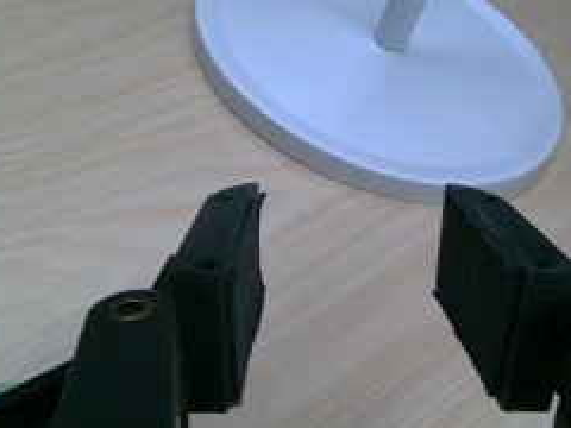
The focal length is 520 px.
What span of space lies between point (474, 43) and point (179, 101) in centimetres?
18.3

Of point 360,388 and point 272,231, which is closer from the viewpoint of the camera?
point 360,388

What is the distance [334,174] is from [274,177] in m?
0.026

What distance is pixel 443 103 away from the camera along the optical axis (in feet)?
0.861

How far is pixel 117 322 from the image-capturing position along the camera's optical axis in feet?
0.238

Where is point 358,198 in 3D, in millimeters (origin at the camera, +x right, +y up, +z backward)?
(32, 7, -223)

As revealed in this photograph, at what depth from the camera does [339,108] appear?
0.786 ft

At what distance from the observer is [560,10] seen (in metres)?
0.390

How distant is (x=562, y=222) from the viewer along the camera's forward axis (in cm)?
24.4

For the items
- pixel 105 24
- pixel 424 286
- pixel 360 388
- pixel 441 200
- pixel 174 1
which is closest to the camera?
pixel 360 388

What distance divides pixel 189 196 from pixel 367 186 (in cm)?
7.6

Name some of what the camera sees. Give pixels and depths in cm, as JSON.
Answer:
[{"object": "rack", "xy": [386, 74], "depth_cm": 26.5}]

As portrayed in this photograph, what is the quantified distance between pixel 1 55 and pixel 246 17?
113 mm

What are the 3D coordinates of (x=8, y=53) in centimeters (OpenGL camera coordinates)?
(-11.8, 6.9, -23.0)

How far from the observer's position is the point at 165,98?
23.5cm

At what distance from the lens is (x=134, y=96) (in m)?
0.231

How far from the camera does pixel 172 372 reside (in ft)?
0.206

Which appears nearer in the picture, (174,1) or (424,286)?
(424,286)
